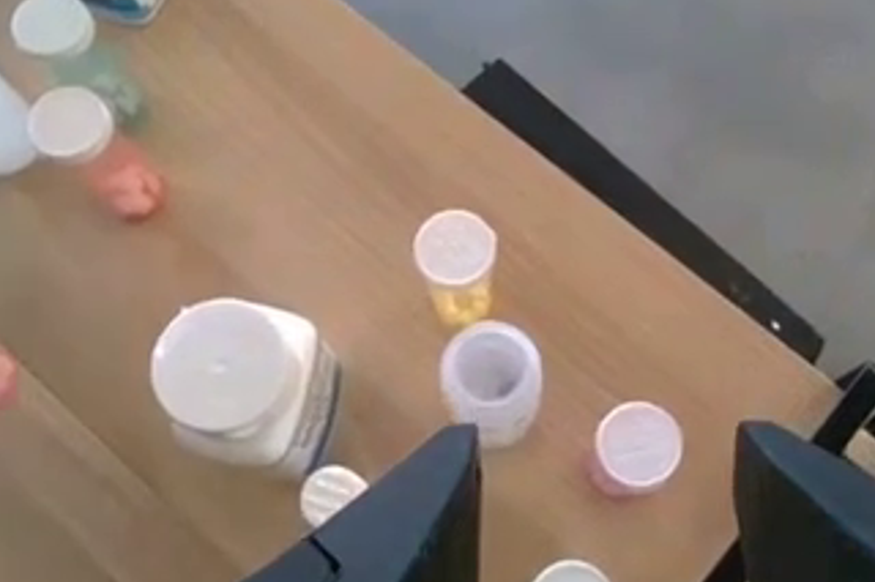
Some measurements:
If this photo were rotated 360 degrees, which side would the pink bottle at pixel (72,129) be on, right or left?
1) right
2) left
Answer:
2
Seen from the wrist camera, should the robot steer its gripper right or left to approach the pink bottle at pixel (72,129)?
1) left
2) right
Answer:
1
